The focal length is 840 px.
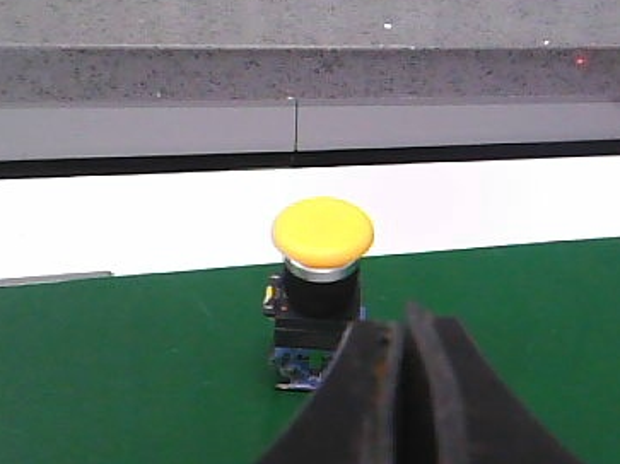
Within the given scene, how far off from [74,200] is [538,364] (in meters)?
0.33

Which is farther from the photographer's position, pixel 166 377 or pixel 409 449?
pixel 166 377

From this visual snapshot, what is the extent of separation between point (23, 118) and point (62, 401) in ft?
0.90

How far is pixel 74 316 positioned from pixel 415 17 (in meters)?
0.33

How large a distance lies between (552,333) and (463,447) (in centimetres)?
30.2

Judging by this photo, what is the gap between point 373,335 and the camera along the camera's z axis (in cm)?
11.2

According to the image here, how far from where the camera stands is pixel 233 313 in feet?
1.25

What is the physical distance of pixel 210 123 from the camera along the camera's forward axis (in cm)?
57.4

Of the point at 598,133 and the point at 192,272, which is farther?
the point at 598,133

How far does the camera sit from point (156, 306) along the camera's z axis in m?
0.38

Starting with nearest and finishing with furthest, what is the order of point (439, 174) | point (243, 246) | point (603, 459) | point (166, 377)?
point (603, 459), point (166, 377), point (243, 246), point (439, 174)

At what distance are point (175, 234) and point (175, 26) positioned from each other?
13.8 cm

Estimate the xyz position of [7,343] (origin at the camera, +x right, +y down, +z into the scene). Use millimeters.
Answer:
(-123, 45, 366)

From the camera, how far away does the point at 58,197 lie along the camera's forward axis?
56.2 centimetres

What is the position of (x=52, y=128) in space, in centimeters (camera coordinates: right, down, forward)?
(-16.7, -6.8, 56.8)

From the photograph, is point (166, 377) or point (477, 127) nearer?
point (166, 377)

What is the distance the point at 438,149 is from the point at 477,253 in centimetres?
20.8

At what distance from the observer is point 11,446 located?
0.32 meters

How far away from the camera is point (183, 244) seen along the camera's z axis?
52.5cm

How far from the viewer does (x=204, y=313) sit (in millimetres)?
380

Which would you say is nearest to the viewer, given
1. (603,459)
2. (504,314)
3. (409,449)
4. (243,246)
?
(409,449)

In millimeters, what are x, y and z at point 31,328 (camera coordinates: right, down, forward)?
(-116, 40, 372)

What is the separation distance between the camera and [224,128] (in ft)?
1.90
